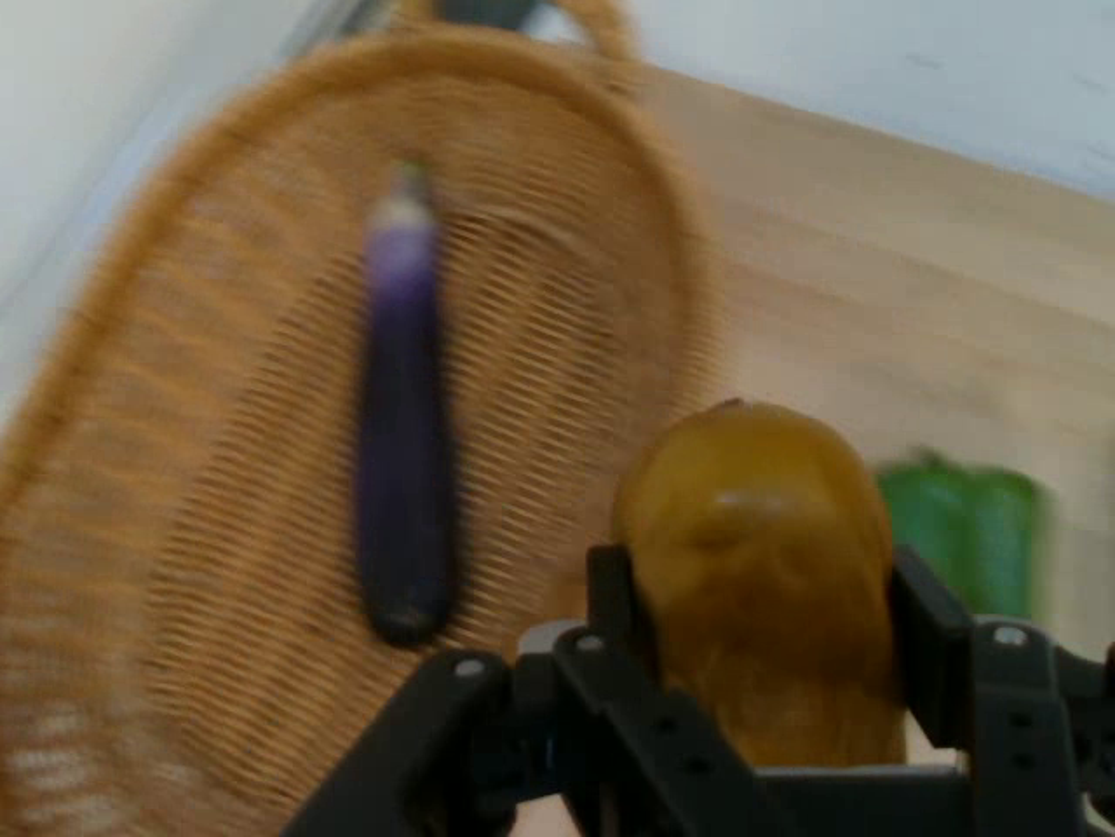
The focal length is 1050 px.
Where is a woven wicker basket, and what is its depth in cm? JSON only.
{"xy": [229, 574], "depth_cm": 44.1}
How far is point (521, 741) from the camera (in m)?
0.133
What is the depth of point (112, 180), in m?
0.575
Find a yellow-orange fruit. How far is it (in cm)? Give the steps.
Position in the image: (760, 560)
Edges: (639, 594), (891, 576)
Size in pixels = √((891 - 639)² + (594 - 576)²) = 253 px
Actual size ≈ 4.0 cm
Distance = focal length × actual size / size in pixels = 1050 × 4.0 / 253 = 16.6 cm
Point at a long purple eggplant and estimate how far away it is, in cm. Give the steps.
Position in the image: (403, 469)
Edges: (389, 195), (412, 646)
Size in pixels = √((412 - 389)² + (646 - 195)²) = 452 px
Actual size ≈ 18.8 cm
Distance = focal length × actual size / size in pixels = 1050 × 18.8 / 452 = 43.7 cm
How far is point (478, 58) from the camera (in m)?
0.408
